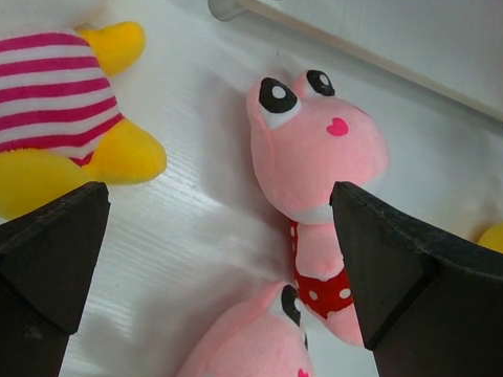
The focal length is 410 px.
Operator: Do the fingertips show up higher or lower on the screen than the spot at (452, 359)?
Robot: Higher
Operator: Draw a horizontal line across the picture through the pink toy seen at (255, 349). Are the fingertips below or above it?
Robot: Above
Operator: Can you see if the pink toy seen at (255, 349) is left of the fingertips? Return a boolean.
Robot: False
